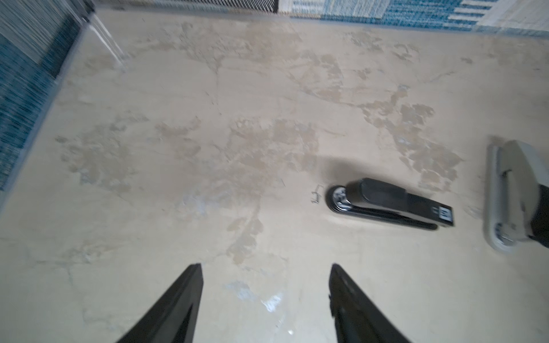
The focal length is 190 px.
Who's farther from the camera here, the black stapler located at (389, 204) or the point at (139, 143)? Use a full sentence. Comparing the point at (139, 143) and the black stapler located at (389, 204), the more distant object is the point at (139, 143).
How far apart, point to point, are the black stapler located at (389, 204) and the point at (238, 158)? Use cm. Use a full sentence. Going straight from the black stapler located at (389, 204) to the point at (238, 158) covers 19.9cm.
Okay, the point at (390, 143) versus the point at (203, 302): which one's closer to the camera? Use a full sentence. Of the point at (390, 143) and the point at (203, 302), the one in front from the camera's view is the point at (203, 302).
Say the depth of the point at (408, 255). Use cm. Use a full sentence. Relative to the camera, the point at (408, 255) sits at a depth of 25.3cm.
How much distance lies between the point at (203, 302) and the point at (334, 102), point to point? Use cm. Use a full sentence. The vector from the point at (203, 302) to the point at (334, 102) has a length of 33.4cm.
